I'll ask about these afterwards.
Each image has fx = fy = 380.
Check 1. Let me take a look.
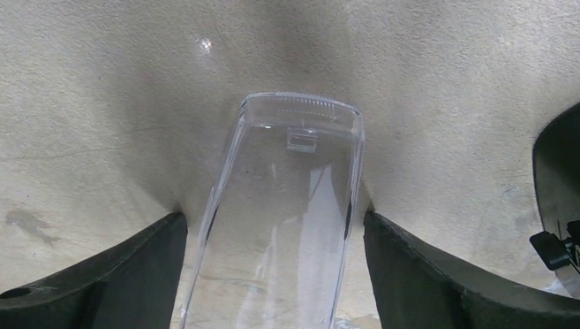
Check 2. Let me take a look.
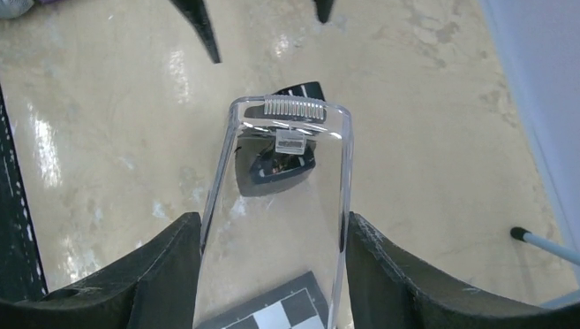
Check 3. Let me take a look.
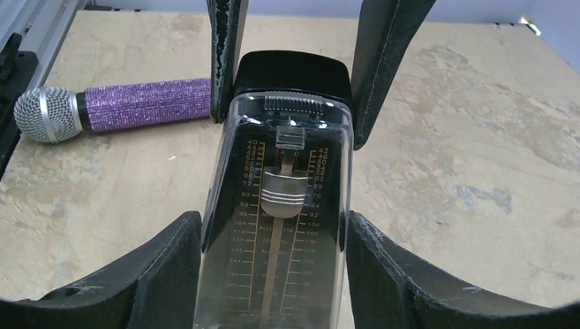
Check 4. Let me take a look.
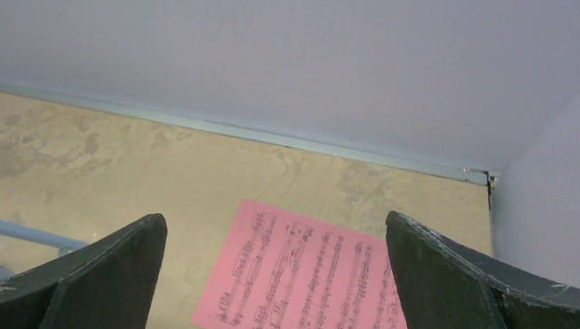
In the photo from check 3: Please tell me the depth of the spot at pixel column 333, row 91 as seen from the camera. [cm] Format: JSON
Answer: {"value_cm": 12.3}
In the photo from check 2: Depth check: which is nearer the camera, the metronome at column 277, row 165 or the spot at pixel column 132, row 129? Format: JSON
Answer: {"value": "metronome at column 277, row 165"}
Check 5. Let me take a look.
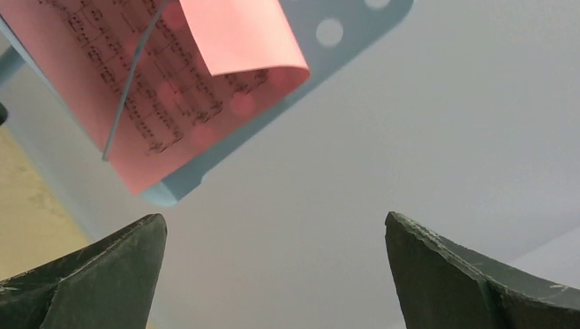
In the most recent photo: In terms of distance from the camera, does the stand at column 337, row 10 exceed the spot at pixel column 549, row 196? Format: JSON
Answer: {"value": false}
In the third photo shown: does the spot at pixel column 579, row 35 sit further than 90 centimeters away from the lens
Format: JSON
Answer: {"value": false}
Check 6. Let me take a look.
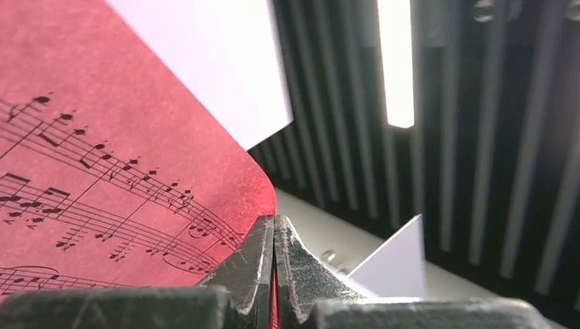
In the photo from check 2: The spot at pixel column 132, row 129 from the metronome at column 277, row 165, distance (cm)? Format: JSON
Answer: {"value_cm": 39.4}
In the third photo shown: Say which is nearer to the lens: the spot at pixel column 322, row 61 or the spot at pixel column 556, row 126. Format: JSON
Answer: {"value": "spot at pixel column 322, row 61"}
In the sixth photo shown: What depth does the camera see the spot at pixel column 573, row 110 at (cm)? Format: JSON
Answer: {"value_cm": 138.2}
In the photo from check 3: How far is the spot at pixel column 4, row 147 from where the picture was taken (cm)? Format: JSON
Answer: {"value_cm": 33.8}
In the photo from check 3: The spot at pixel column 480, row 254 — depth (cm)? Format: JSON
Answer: {"value_cm": 32.7}
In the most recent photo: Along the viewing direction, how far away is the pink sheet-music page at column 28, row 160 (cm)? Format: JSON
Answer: {"value_cm": 9.3}
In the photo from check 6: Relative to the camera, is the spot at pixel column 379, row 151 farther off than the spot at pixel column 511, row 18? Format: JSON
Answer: {"value": true}
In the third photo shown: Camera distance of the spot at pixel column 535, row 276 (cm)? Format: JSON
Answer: {"value_cm": 32.0}
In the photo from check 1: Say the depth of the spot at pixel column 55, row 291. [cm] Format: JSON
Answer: {"value_cm": 7.2}
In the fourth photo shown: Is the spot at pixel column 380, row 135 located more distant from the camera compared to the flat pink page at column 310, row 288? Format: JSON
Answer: {"value": true}
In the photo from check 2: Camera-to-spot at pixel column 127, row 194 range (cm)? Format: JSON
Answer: {"value_cm": 46.3}
